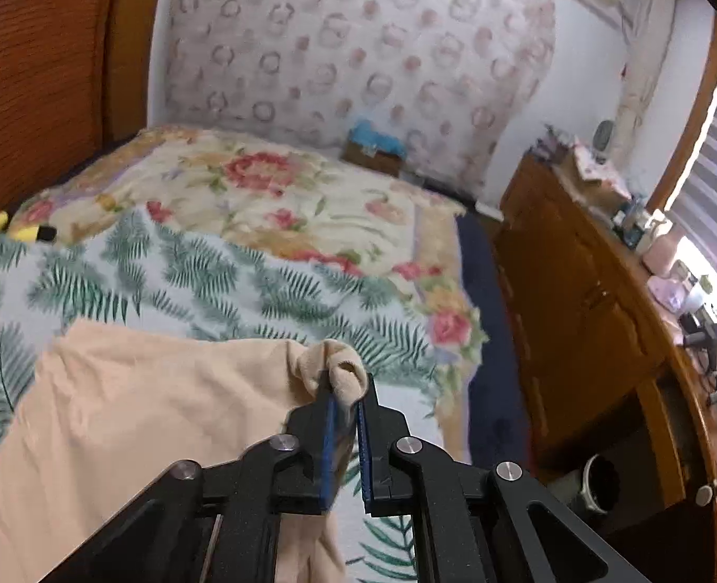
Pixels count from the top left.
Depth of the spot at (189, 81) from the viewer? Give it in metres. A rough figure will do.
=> 1.52 metres.
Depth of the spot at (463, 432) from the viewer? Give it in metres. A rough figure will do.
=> 0.54 metres.
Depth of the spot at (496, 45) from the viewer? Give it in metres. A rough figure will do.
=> 1.26 metres.
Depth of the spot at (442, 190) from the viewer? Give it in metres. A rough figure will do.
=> 1.79 metres.
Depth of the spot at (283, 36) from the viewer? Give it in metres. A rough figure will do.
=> 1.36 metres.
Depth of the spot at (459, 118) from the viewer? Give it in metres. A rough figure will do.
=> 1.59 metres.
